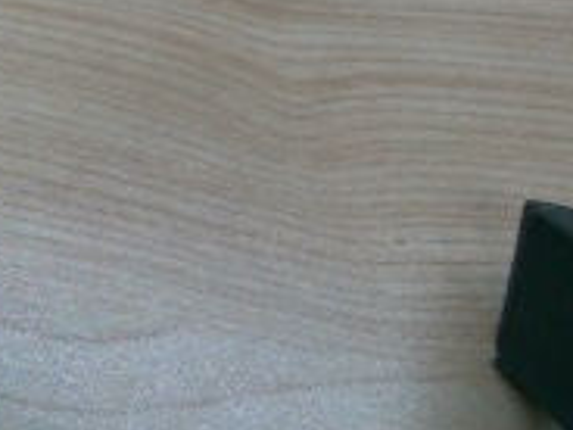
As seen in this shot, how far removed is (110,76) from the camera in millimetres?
116

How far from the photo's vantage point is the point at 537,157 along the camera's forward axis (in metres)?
0.13

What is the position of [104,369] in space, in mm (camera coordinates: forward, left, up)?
(95, 26, -22)

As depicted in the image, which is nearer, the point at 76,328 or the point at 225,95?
the point at 76,328

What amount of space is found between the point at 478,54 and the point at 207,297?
0.07 metres

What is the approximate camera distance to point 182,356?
98mm

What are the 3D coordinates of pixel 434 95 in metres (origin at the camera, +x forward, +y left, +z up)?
(0.127, -0.025, 0.021)

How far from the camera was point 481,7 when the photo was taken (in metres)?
0.14

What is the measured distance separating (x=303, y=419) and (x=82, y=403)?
0.03 metres

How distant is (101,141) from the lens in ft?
0.36

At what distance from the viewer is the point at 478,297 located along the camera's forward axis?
112mm

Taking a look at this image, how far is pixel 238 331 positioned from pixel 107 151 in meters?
0.04

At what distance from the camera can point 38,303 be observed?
0.10m

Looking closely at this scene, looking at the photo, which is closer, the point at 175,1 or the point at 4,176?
the point at 4,176

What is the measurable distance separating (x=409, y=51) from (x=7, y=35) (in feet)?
0.24

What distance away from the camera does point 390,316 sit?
107mm

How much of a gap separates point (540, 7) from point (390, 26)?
30mm

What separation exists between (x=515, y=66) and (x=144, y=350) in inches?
3.35

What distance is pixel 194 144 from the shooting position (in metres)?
0.11

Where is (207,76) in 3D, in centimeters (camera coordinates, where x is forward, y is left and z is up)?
(12.0, 1.4, 2.5)
